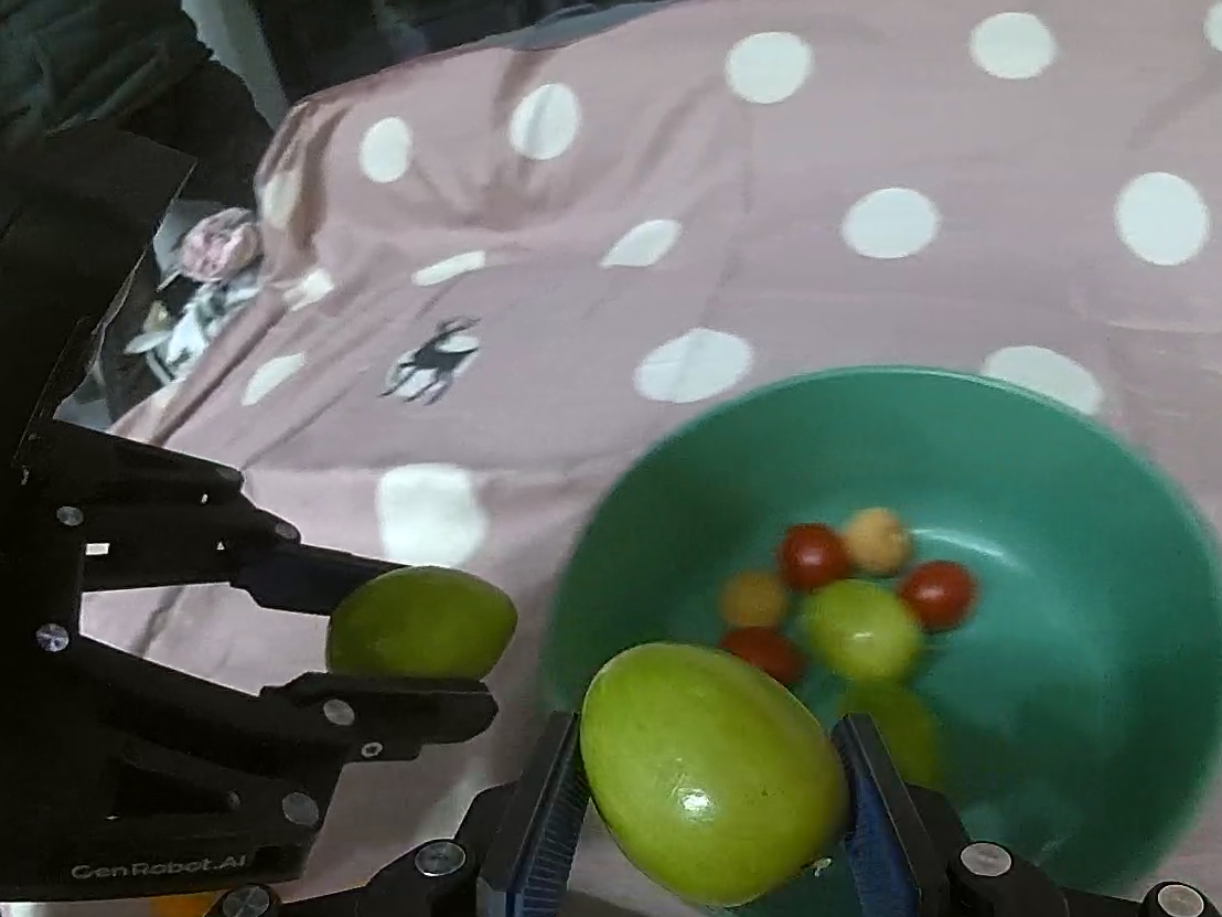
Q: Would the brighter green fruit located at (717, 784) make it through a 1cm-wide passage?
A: No.
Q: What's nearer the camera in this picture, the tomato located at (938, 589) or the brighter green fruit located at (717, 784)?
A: brighter green fruit
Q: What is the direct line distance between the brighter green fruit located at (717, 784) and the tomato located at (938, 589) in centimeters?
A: 17.8
